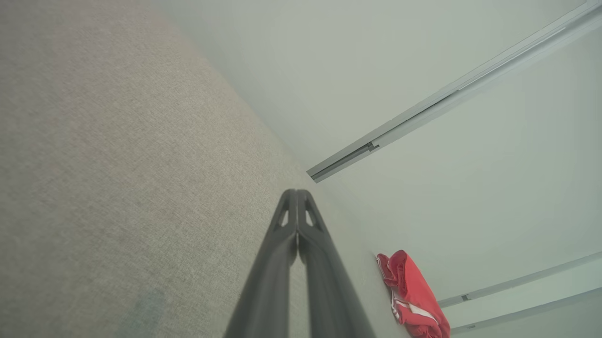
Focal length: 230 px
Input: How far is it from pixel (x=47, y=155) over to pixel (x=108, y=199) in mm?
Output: 43 millimeters
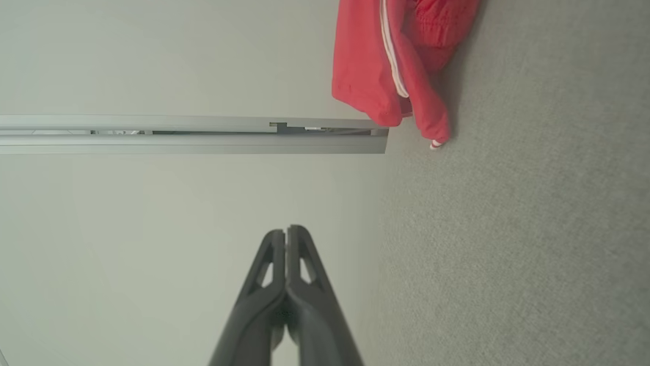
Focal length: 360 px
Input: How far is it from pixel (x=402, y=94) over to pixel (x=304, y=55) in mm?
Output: 436 millimeters
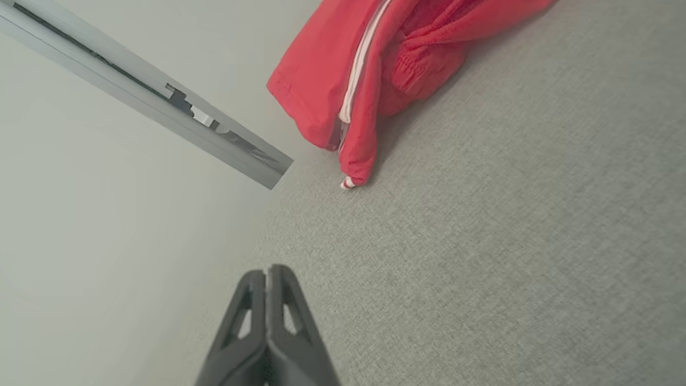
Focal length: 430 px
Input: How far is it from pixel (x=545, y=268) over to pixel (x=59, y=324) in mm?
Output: 873 millimeters
